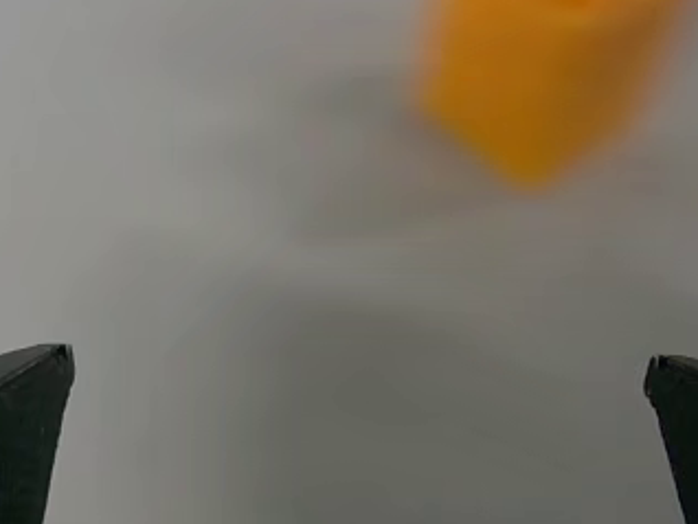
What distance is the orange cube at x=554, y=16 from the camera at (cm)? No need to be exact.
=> 14
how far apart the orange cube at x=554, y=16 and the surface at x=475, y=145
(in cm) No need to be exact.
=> 3
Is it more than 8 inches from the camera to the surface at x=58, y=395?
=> No
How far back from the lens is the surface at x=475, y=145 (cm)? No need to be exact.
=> 16
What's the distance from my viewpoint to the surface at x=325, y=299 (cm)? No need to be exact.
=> 14
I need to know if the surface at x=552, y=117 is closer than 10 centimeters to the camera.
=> No
